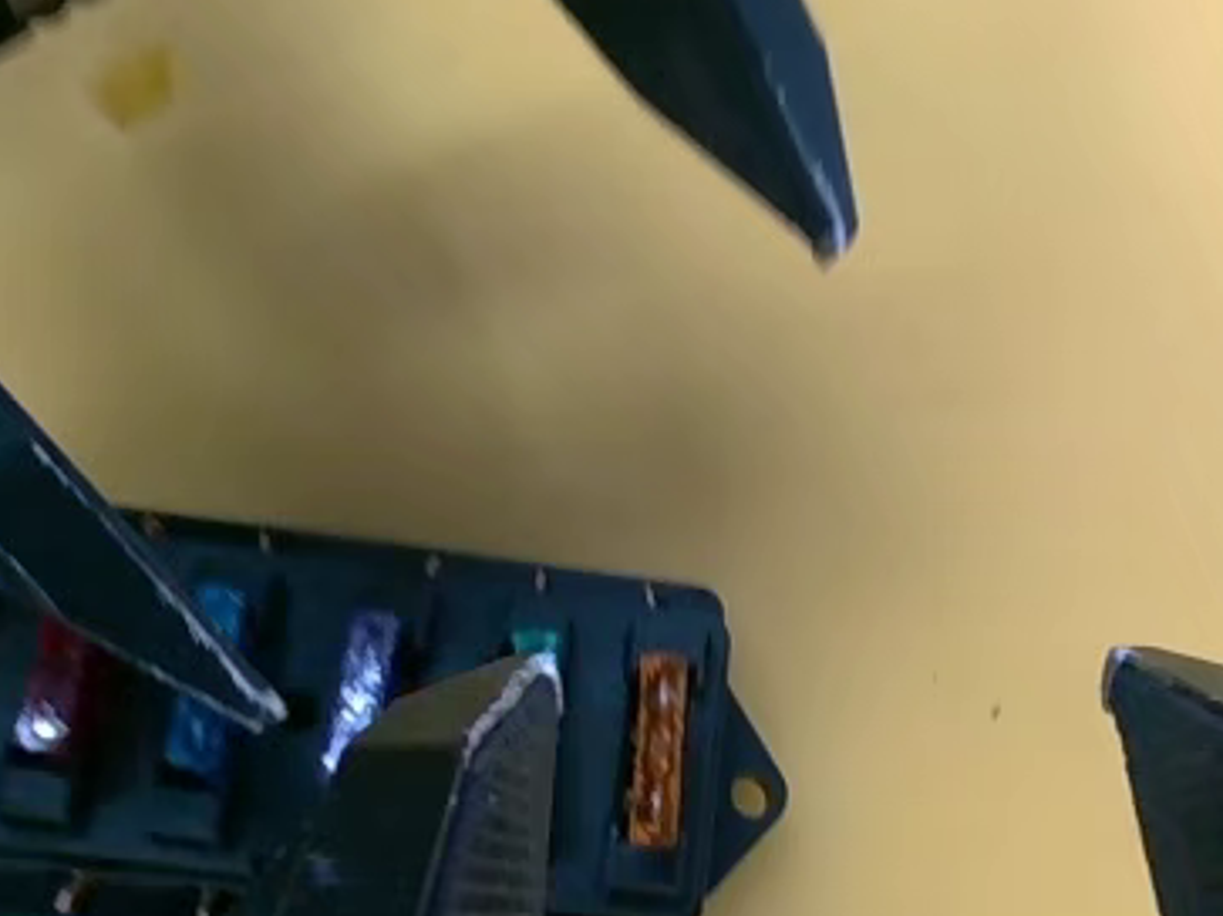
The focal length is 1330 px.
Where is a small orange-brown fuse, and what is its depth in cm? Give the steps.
Location: (662, 671)
Edge pixels: (652, 847), (663, 656)
Size in pixels = sqrt((663 - 652)**2 + (847 - 656)**2) = 191 px
True size ~ 2.3 cm
Depth = focal length * true size / size in pixels = 1330 * 2.3 / 191 = 16.0 cm
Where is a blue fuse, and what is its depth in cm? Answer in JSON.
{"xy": [197, 742], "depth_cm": 14.7}
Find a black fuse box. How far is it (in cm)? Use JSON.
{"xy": [106, 843], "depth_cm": 14.7}
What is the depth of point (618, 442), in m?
0.19
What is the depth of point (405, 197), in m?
0.19
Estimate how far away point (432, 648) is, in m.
0.16
